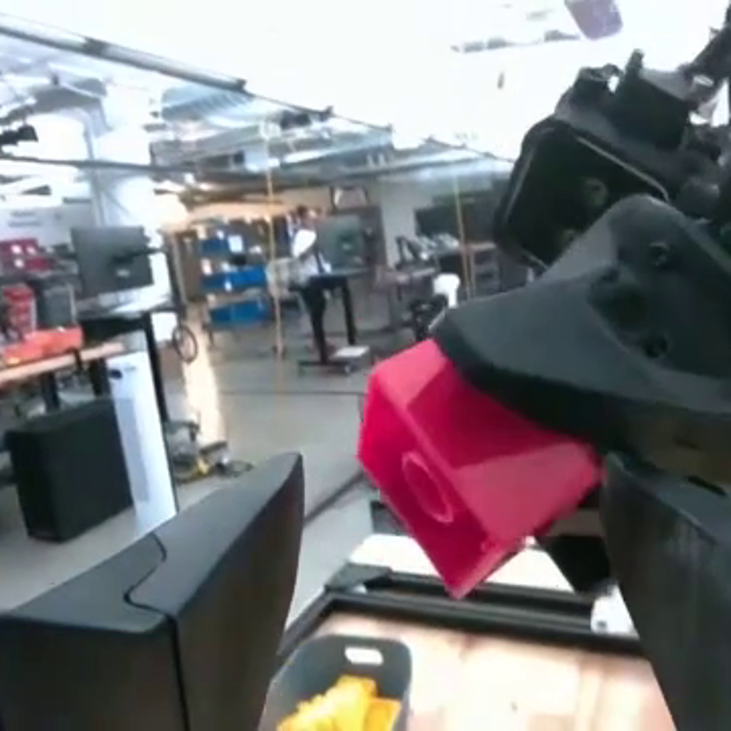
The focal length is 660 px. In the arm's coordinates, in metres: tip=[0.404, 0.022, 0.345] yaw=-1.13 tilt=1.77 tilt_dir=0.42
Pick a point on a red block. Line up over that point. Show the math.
Red block: pixel (468, 478)
Where the gripper would land: (461, 486)
Gap right in the image ≈ 0.000 m
Gap up in the image ≈ -0.001 m
Image right, in the arm's axes = (cos(yaw), sin(yaw)) = (cos(-1.13), sin(-1.13)) = (0.427, -0.904)
Image up, in the arm's axes = (-sin(yaw), cos(yaw)) = (0.904, 0.427)
Move = gap right * image right + gap up * image up = 0.000 * (0.427, -0.904) + (-0.001) * (0.904, 0.427) = (-0.001, 0.000) m
Target = tip + move = (0.404, 0.022) + (-0.001, 0.000) = (0.403, 0.022) m
Length of the move = sqrt((-0.001)^2 + 0.000^2) = 0.001 m
Lined up before moving (within 0.02 m)? 0.001 < 0.02, so yes
